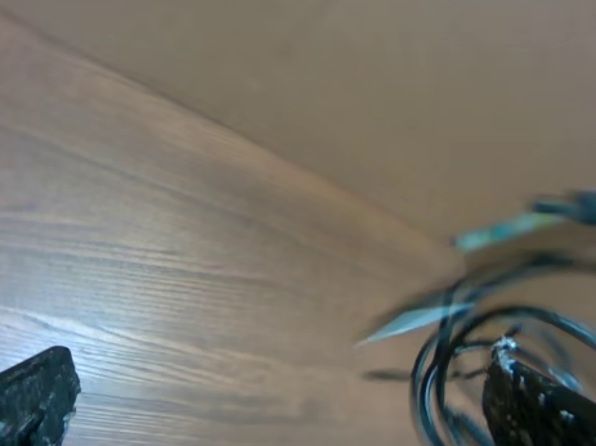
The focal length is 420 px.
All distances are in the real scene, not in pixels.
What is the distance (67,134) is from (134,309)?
0.246 meters

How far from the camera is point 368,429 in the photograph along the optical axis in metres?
0.677

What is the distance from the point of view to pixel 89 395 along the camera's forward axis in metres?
0.443

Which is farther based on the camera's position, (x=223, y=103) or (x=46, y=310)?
(x=223, y=103)

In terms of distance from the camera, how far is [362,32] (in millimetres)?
569

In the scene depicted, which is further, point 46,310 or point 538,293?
point 538,293

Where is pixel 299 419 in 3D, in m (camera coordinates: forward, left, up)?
(0.600, -0.001, -0.284)

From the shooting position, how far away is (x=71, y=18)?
0.550 meters

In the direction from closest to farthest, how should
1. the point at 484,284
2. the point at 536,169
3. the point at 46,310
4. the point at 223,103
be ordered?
the point at 46,310, the point at 223,103, the point at 536,169, the point at 484,284

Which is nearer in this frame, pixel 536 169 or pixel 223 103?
pixel 223 103

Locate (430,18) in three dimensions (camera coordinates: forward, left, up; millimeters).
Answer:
(548, -172, 267)

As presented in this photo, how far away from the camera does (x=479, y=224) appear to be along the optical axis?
1009 mm

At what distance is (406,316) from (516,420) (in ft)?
2.625

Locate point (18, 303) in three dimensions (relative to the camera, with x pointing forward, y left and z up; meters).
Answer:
(0.433, 0.298, -0.086)

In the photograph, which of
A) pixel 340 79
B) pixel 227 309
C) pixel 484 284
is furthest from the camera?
pixel 484 284

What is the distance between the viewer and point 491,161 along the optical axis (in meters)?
0.795

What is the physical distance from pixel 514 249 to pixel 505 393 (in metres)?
1.041

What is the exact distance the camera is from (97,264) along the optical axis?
1.644 ft

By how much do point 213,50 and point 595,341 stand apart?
2.883 ft

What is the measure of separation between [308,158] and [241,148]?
13.8 cm

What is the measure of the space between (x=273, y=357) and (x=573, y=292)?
671 mm

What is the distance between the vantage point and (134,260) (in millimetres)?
532

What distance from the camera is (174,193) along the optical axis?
23.99 inches
